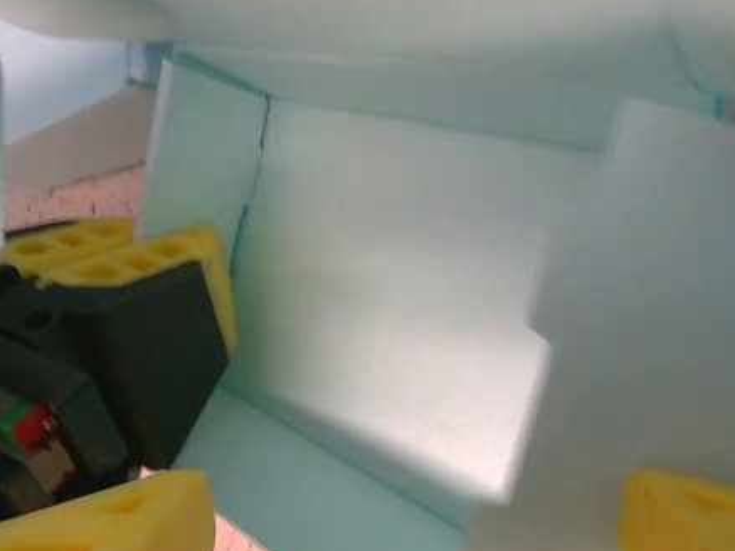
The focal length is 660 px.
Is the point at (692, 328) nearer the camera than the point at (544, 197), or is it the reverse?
The point at (692, 328)
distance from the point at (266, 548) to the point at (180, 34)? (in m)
0.13 m
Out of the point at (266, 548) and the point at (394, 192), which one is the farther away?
The point at (394, 192)
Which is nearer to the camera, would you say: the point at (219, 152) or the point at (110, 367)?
The point at (110, 367)
